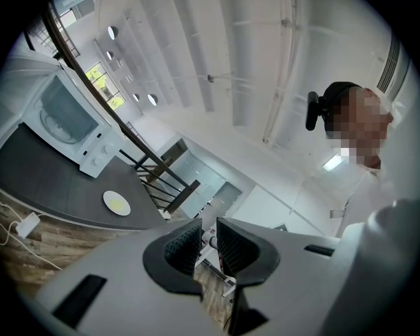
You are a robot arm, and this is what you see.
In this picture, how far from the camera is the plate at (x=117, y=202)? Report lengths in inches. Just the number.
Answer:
15.2
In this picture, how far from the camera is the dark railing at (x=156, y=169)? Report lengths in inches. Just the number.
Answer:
126.5
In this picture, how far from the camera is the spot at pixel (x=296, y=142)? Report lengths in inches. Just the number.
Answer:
81.0
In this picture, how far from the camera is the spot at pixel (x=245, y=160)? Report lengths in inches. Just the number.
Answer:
108.3
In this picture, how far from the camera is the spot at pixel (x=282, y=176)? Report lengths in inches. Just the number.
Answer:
91.3
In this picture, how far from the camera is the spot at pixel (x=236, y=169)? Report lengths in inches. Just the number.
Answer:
108.7
